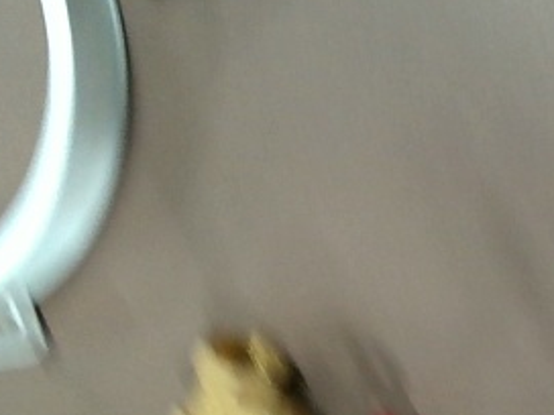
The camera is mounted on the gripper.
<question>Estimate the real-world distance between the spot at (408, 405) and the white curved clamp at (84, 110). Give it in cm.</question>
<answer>12.5</answer>
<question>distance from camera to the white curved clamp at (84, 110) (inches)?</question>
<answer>9.5</answer>
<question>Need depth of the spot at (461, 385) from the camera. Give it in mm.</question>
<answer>214</answer>
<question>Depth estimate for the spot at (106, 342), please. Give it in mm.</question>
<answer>272</answer>
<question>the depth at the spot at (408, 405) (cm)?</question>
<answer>22.3</answer>
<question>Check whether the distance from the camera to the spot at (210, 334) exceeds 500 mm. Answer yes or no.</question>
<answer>no</answer>
